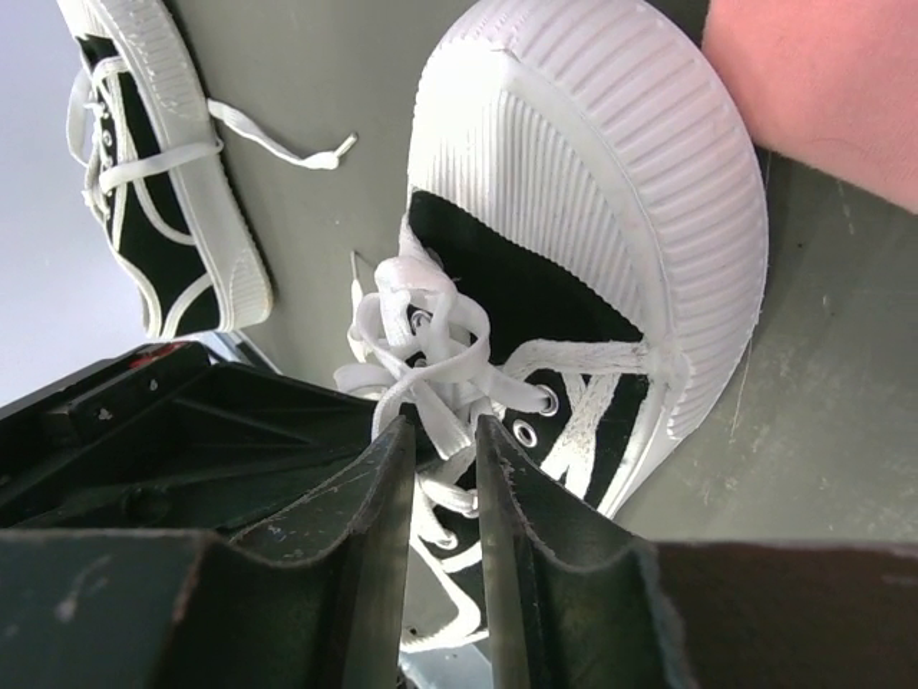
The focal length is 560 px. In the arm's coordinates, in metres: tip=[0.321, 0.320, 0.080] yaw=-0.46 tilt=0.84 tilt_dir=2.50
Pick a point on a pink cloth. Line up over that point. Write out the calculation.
Pink cloth: at (821, 72)
Going straight down, the gripper lands at: (480, 401)
Offset right in the image ≈ 0.041 m
Offset up in the image ≈ 0.088 m
Image right, in the arm's axes = (cos(yaw), sin(yaw)) = (cos(-0.46), sin(-0.46)) = (0.896, -0.444)
Image up, in the arm's axes = (-sin(yaw), cos(yaw)) = (0.444, 0.896)
Move = offset right × image right + offset up × image up = 0.041 × (0.896, -0.444) + 0.088 × (0.444, 0.896) = (0.076, 0.061) m
Target = tip + move = (0.321, 0.320) + (0.076, 0.061) = (0.397, 0.381) m
Length of the move = √(0.076² + 0.061²) = 0.097 m
Lined up to begin with (within 0.02 m)? 0.097 ≥ 0.02, so no
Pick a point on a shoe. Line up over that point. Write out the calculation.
Shoe: at (568, 293)
Going straight down, the gripper lands at: (480, 401)
Offset right in the image ≈ 0.015 m
Offset up in the image ≈ 0.040 m
Image right, in the arm's axes = (cos(yaw), sin(yaw)) = (cos(-0.46), sin(-0.46)) = (0.896, -0.444)
Image up, in the arm's axes = (-sin(yaw), cos(yaw)) = (0.444, 0.896)
Move = offset right × image right + offset up × image up = 0.015 × (0.896, -0.444) + 0.040 × (0.444, 0.896) = (0.031, 0.029) m
Target = tip + move = (0.321, 0.320) + (0.031, 0.029) = (0.352, 0.349) m
Length of the move = √(0.031² + 0.029²) = 0.042 m
Lined up to begin with (within 0.02 m)? 0.042 ≥ 0.02, so no
